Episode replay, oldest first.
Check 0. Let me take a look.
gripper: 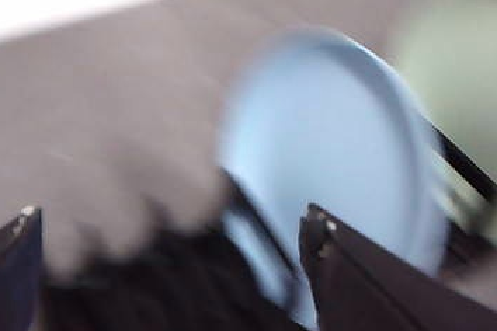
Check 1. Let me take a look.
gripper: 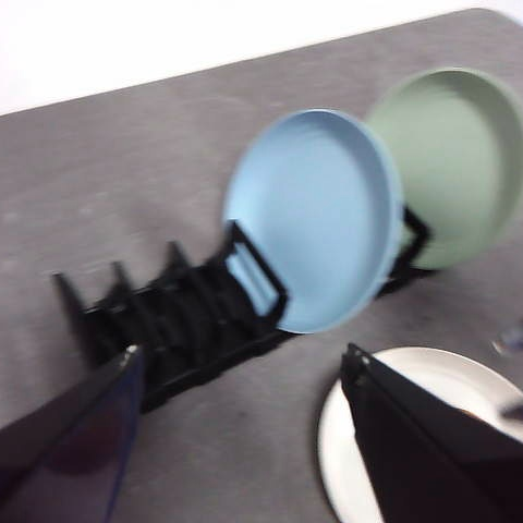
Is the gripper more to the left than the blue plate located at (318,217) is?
yep
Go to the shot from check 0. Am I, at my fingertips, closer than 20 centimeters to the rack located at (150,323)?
nope
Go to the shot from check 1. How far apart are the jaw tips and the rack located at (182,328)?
About 34 centimeters straight-line.
